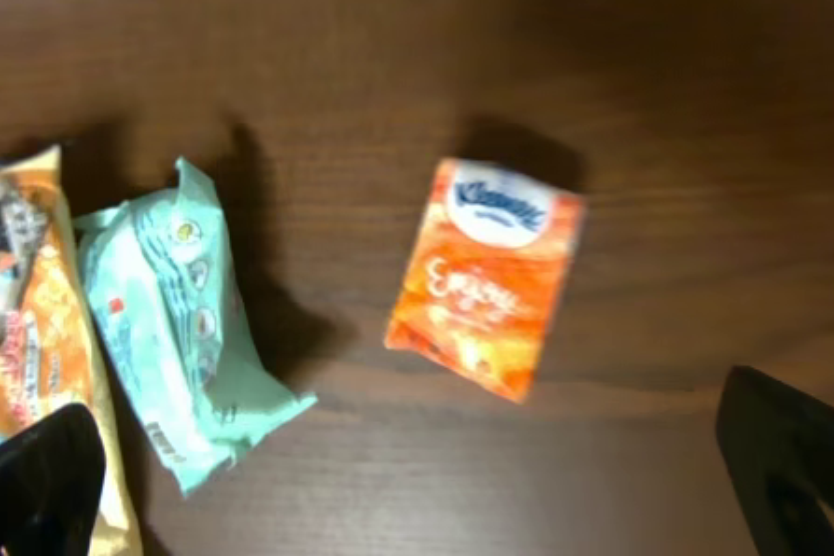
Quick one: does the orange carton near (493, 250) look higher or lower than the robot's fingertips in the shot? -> higher
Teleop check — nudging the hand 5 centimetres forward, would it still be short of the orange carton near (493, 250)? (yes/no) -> yes
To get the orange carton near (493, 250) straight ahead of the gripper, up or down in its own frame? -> down
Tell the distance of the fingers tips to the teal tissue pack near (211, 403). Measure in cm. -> 13.2 centimetres
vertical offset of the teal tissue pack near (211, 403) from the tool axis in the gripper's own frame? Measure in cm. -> down by 7.4 centimetres
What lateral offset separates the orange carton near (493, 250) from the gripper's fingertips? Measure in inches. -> right by 1.4 inches
